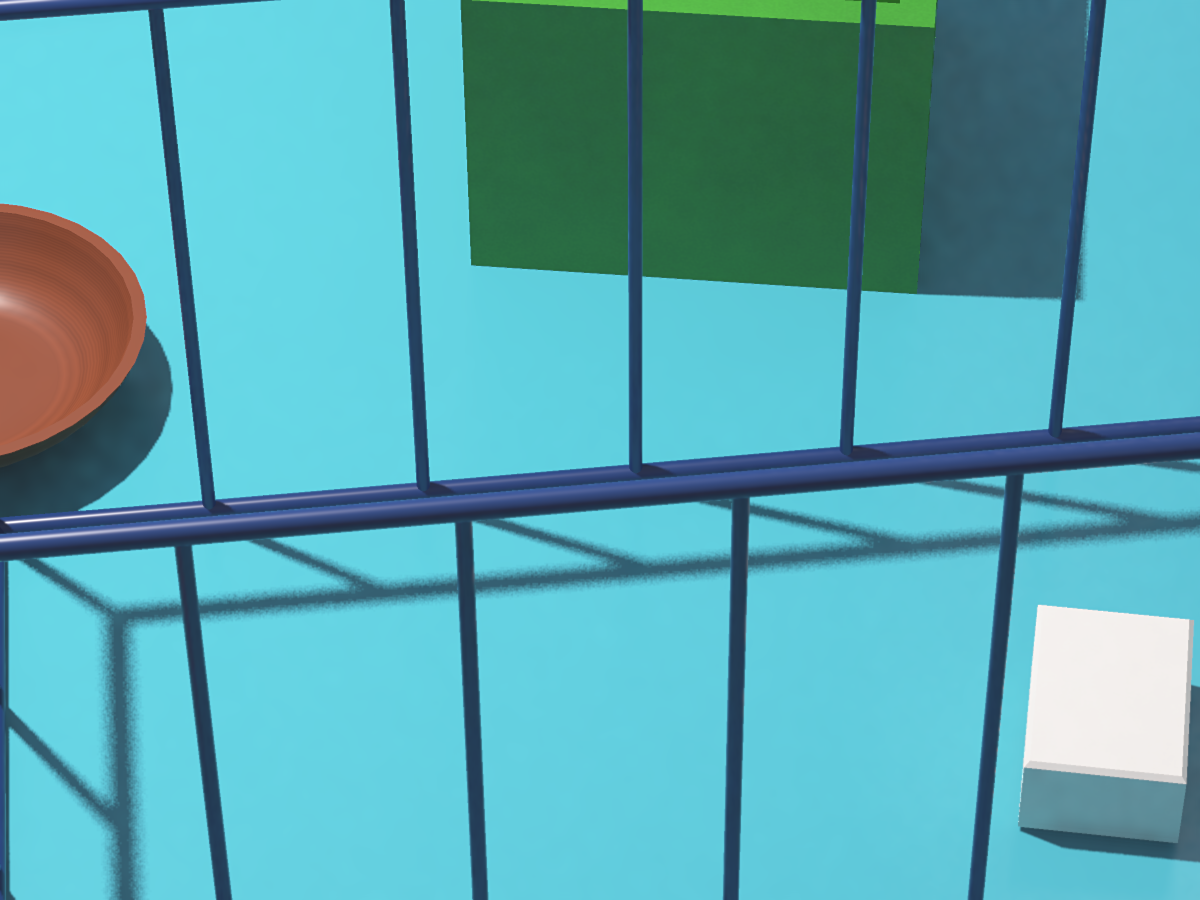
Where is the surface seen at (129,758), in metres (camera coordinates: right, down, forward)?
(-0.097, 0.064, 0.794)

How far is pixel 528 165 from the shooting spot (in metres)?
0.883

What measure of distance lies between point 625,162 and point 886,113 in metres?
0.062

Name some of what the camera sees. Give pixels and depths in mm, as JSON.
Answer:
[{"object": "block", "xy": [1107, 724], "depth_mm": 772}]

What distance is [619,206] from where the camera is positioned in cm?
88.9

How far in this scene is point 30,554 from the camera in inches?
25.04

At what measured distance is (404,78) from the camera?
76.5 cm

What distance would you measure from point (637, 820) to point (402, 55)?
162 mm

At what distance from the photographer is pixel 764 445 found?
861mm

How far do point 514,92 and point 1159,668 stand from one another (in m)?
0.202

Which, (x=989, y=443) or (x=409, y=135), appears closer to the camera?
(x=409, y=135)

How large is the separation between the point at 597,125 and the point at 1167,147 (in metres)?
0.152

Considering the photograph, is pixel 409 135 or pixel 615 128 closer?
pixel 409 135

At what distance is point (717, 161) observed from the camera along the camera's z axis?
2.875 ft

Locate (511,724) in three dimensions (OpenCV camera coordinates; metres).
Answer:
(-0.018, 0.057, 0.800)

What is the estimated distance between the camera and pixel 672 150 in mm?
875

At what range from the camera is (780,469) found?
2.121ft
